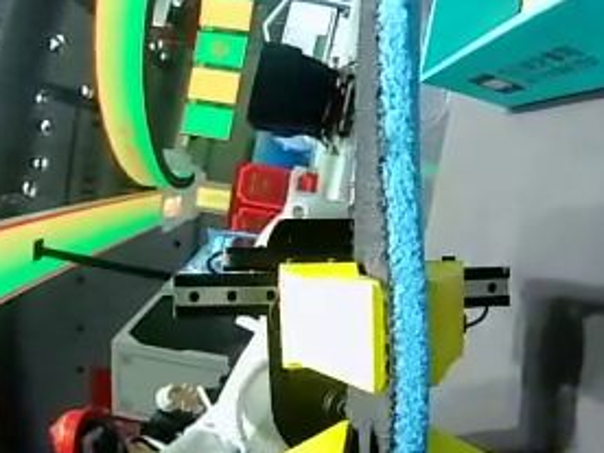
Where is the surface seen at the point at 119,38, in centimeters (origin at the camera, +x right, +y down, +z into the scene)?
(-309.2, -307.0, 679.6)

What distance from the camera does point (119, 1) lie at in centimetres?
652.9

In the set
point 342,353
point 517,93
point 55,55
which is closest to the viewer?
point 342,353

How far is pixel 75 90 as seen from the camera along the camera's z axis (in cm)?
694.7

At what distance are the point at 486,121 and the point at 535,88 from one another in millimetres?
221

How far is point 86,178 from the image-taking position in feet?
24.837

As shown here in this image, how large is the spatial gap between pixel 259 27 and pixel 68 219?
14.780ft

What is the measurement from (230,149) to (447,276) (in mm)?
7957

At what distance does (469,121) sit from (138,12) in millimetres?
7349

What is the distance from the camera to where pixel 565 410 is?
1.191 ft

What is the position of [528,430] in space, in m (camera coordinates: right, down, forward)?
(0.234, 0.216, 0.414)

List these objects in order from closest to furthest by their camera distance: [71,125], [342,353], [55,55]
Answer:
[342,353] → [55,55] → [71,125]

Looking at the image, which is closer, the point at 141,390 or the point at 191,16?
the point at 141,390

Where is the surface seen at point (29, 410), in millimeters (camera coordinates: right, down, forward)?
(-4975, 3064, 6740)

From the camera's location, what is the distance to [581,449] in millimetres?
324

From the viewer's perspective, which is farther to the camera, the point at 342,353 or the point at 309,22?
the point at 309,22

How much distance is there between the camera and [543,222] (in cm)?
47.3

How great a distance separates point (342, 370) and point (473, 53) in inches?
16.02

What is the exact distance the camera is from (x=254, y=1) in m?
7.109

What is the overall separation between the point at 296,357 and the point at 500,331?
19.31 inches

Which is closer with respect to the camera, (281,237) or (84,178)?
(281,237)

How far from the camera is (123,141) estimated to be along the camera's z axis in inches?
294.54

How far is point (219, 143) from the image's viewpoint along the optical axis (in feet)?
25.735
